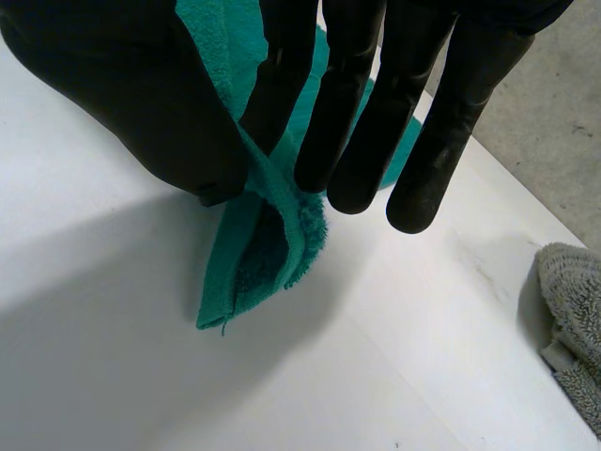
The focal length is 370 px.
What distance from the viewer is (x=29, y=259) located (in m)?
0.119

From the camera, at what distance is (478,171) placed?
489mm

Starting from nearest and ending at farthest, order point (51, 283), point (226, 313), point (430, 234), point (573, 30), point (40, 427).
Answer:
point (40, 427) < point (51, 283) < point (226, 313) < point (430, 234) < point (573, 30)

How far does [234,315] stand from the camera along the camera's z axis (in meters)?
0.144

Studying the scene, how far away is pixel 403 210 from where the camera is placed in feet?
0.389

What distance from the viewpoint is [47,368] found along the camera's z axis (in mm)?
104

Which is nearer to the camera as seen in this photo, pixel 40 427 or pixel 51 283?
pixel 40 427

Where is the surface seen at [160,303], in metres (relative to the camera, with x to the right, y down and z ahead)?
(-0.050, 0.029, 0.135)

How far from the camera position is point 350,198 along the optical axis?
125 mm

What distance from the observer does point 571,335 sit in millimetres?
241

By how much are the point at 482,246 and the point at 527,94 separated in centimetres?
36.8

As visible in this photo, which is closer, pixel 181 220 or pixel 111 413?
pixel 111 413

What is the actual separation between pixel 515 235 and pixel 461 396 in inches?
10.64

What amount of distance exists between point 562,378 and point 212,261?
0.246 metres

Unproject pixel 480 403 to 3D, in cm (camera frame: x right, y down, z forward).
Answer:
(9.7, 9.6, 19.5)

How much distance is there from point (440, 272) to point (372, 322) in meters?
0.095

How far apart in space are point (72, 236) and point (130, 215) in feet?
0.078

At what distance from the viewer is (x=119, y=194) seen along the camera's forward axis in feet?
0.506

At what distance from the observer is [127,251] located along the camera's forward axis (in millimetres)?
140

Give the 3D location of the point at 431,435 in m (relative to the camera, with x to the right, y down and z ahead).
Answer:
(0.060, 0.095, 0.164)

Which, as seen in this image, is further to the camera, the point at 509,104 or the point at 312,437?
the point at 509,104

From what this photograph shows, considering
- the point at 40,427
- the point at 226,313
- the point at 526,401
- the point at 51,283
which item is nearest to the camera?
the point at 40,427
